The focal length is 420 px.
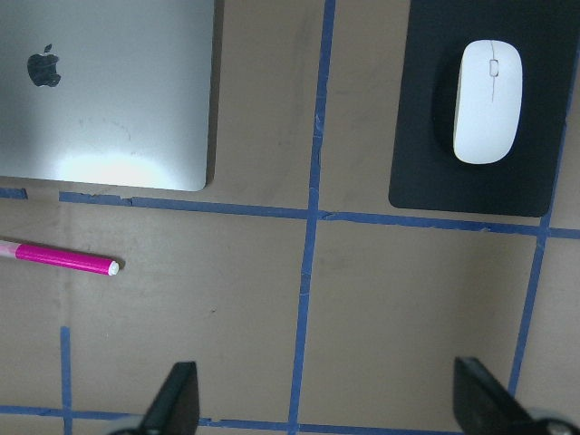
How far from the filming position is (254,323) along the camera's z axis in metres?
0.443

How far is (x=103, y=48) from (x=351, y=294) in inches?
13.17

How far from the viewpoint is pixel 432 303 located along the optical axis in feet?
1.451

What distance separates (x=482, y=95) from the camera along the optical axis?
380 millimetres

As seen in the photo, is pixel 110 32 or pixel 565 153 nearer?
pixel 110 32

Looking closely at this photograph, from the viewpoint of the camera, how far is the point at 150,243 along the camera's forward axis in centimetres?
42.5

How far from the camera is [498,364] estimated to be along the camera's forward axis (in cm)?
45.7

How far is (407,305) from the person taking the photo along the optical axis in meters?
0.442

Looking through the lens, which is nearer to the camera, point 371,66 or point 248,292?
point 371,66

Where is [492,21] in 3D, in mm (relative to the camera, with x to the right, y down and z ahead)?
(187, -183, 391)

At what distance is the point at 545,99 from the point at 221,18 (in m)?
0.317

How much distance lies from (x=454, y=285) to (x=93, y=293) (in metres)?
0.374

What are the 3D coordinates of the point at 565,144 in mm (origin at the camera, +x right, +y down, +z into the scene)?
(270, -72, 414)

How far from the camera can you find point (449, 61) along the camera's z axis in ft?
1.303

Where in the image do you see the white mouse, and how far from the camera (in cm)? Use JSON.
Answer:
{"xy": [488, 101], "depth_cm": 38.1}

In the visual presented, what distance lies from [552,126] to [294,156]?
25.3 cm

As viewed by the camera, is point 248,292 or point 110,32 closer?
point 110,32

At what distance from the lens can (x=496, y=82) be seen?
37.9 centimetres
